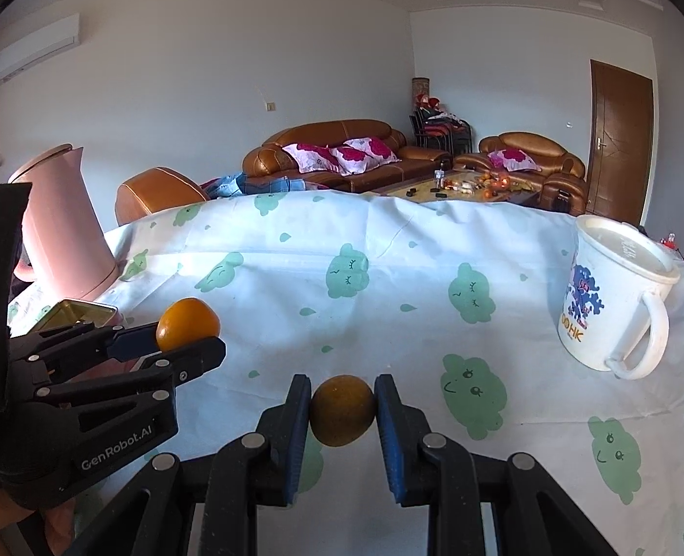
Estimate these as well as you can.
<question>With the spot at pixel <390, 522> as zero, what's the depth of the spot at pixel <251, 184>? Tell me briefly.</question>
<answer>138.2 centimeters, approximately.</answer>
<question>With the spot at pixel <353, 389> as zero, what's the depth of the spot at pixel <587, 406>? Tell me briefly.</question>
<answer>3.1 centimeters, approximately.</answer>
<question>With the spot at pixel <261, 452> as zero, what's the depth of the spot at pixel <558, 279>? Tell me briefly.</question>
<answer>17.0 centimeters, approximately.</answer>
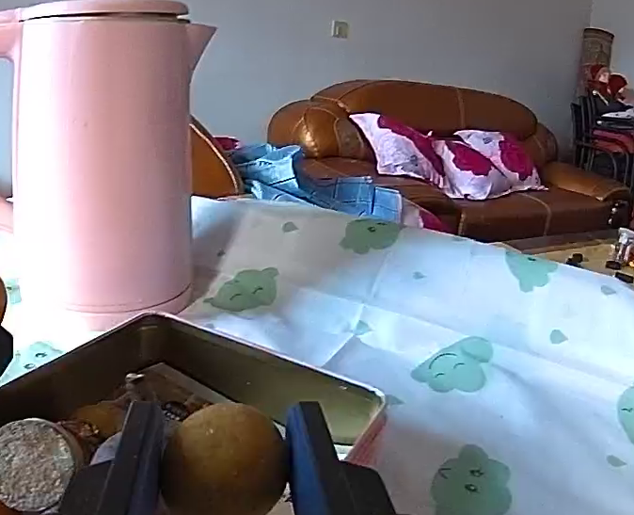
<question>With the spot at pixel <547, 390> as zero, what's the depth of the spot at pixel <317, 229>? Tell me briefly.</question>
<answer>11.3 centimeters, approximately.</answer>
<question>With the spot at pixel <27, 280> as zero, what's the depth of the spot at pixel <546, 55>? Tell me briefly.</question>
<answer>352.0 centimeters, approximately.</answer>
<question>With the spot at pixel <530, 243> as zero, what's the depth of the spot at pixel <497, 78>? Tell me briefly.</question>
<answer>112.8 centimeters, approximately.</answer>
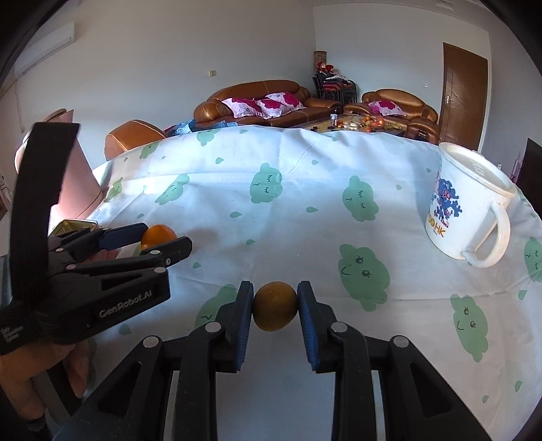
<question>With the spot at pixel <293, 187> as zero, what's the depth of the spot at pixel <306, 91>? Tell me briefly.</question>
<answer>272.8 centimeters, approximately.</answer>
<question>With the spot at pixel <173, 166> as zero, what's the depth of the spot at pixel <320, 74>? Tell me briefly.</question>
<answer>267.3 centimeters, approximately.</answer>
